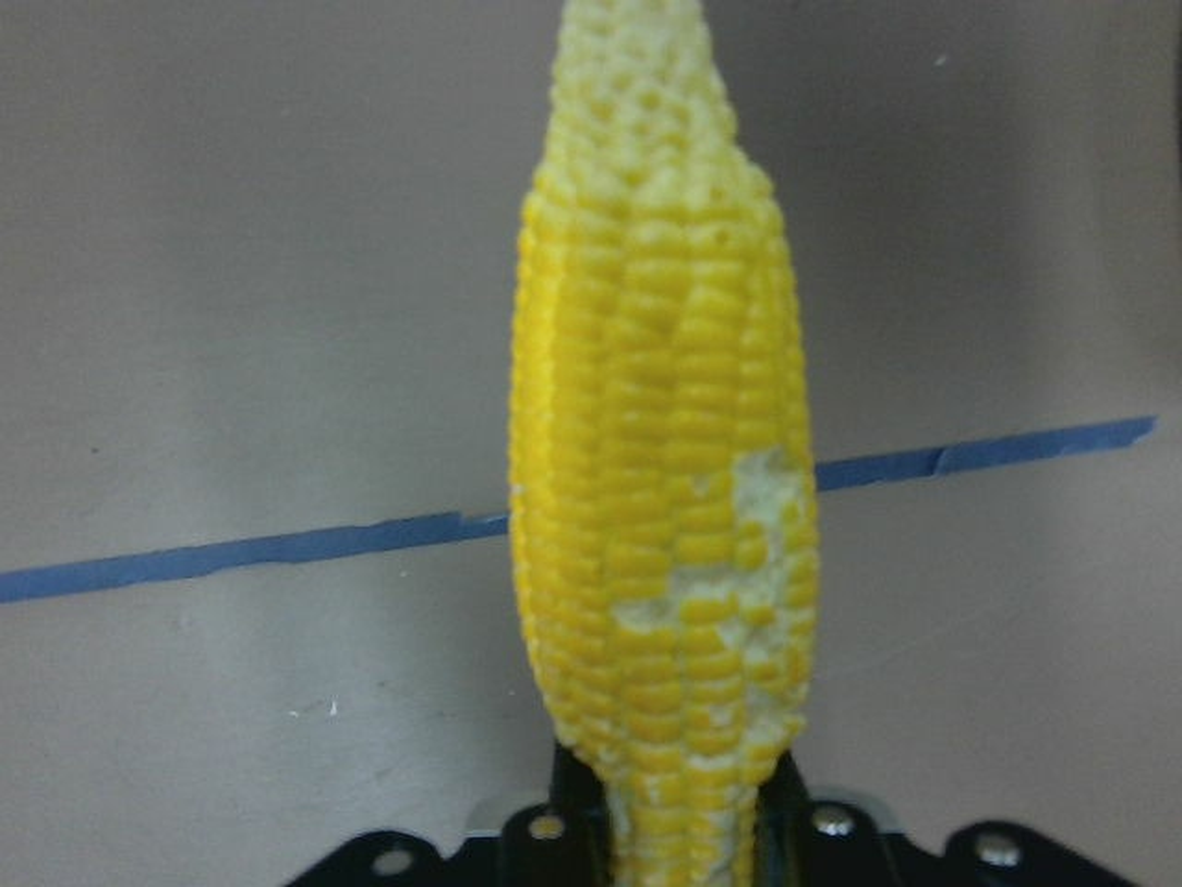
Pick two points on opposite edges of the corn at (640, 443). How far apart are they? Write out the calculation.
Actual size ≈ 4.4 cm
Edge pixels: (510, 443), (808, 443)
Size in pixels = 808 - 510 = 298 px
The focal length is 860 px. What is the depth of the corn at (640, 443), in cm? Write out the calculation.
Distance = focal length × actual size / size in pixels = 860 × 4.4 / 298 = 12.7 cm
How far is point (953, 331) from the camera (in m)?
0.292
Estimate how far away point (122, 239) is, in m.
0.260
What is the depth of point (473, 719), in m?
0.295
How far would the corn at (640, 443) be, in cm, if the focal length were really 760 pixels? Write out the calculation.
Distance = focal length × actual size / size in pixels = 760 × 4.4 / 298 = 11.2 cm
